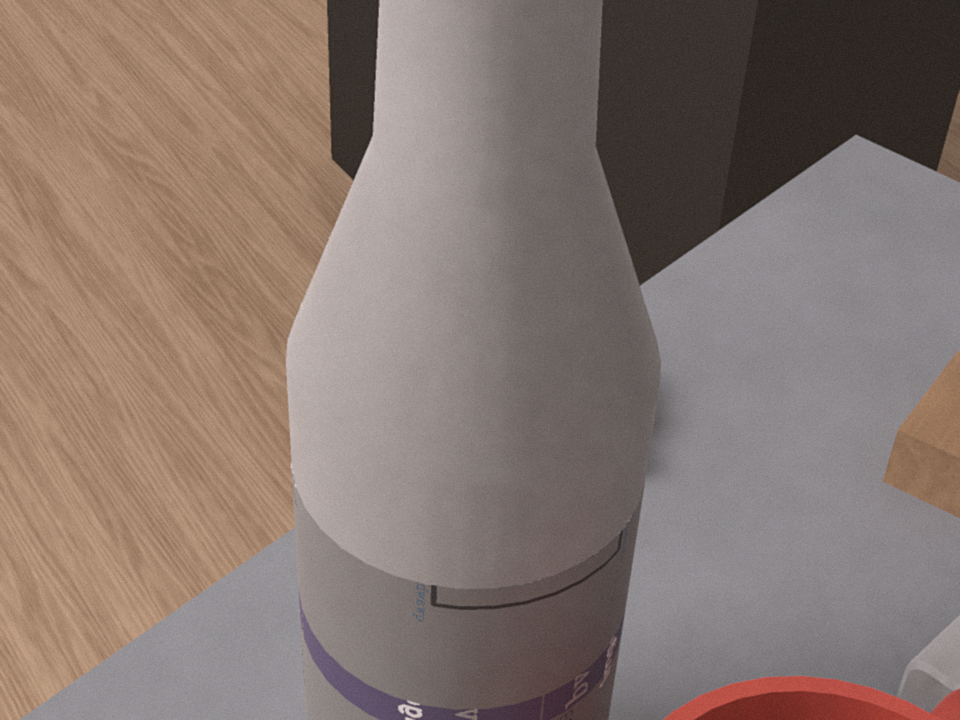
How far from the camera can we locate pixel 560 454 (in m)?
0.23

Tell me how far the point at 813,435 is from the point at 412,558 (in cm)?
22.7

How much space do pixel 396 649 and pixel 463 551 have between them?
0.03 m

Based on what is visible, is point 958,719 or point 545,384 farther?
point 958,719

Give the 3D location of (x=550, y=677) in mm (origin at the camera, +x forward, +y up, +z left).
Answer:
(260, -54, -12)

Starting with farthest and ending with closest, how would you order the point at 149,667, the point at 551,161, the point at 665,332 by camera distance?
the point at 665,332, the point at 149,667, the point at 551,161

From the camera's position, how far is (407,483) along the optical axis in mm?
226

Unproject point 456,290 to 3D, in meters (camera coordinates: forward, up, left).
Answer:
(0.214, 0.010, 0.003)

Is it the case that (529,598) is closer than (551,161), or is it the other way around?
(551,161)

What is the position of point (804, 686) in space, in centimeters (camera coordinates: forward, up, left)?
(24.7, -5.2, -5.2)

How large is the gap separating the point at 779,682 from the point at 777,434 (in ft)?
0.64

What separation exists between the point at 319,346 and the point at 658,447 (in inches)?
8.48

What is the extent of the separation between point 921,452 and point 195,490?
1.19 metres

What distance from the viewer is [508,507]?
0.23 meters

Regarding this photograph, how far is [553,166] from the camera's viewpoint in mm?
208

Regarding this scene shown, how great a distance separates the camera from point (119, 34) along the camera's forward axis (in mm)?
2208

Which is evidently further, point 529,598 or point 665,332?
point 665,332

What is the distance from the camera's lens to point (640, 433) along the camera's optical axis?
0.24 meters

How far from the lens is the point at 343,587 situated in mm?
250

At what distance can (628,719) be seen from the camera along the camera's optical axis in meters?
0.36

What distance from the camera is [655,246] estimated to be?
1.42 metres

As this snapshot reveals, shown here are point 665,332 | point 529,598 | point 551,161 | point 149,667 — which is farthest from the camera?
point 665,332

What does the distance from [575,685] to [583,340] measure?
0.244 feet
